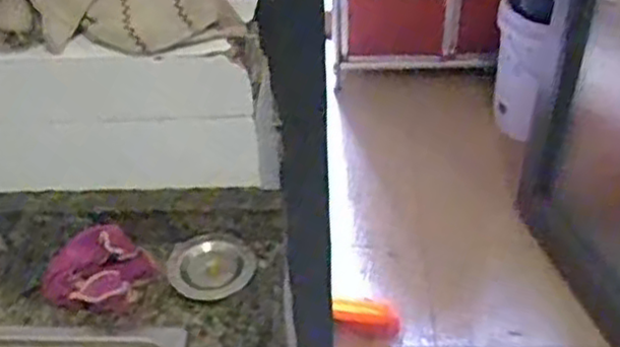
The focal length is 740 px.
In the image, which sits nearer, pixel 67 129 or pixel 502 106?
pixel 67 129

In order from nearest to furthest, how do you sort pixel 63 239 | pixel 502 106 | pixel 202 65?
pixel 202 65 < pixel 63 239 < pixel 502 106

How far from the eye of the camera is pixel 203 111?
69.5cm

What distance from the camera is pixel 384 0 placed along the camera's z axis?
214.2 centimetres

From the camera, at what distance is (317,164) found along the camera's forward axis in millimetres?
1008

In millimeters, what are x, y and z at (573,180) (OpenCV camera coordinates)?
(544, 13, 1550)

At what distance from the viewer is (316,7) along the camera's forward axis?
0.797 metres

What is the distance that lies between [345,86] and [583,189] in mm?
862

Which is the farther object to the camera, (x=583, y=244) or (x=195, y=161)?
(x=583, y=244)

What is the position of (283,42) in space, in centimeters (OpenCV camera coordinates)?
(-3.1, -15.2, 85.8)

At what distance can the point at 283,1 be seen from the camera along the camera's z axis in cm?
79.3

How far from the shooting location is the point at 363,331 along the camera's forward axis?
62.29 inches

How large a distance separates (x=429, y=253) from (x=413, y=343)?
17.88 inches

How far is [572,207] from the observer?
1.594 metres

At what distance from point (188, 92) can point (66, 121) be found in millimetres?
127

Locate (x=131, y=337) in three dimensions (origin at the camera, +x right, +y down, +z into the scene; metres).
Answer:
(-0.164, 0.150, 0.680)

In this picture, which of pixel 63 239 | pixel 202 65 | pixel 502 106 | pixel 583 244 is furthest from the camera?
pixel 502 106

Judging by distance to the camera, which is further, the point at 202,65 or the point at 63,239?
the point at 63,239

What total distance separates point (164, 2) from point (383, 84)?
1.646 m

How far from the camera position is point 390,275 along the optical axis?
1.734 metres

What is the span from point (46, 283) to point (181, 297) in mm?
133

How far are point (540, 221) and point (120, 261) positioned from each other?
1156 mm

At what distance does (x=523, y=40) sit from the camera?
1.832 m
